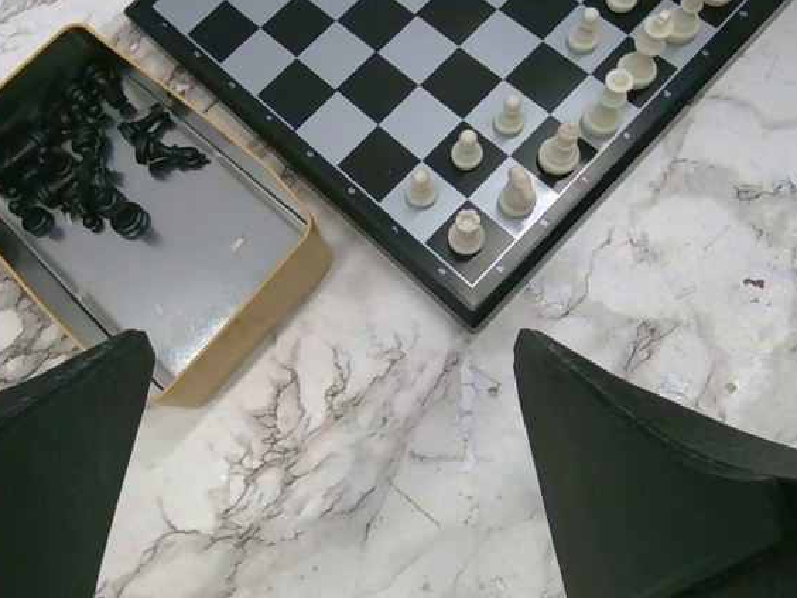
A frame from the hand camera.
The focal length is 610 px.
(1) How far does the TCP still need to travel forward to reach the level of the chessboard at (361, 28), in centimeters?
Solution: Something like 24.2 cm.
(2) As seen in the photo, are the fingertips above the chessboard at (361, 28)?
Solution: No.
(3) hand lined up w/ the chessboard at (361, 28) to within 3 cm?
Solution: No
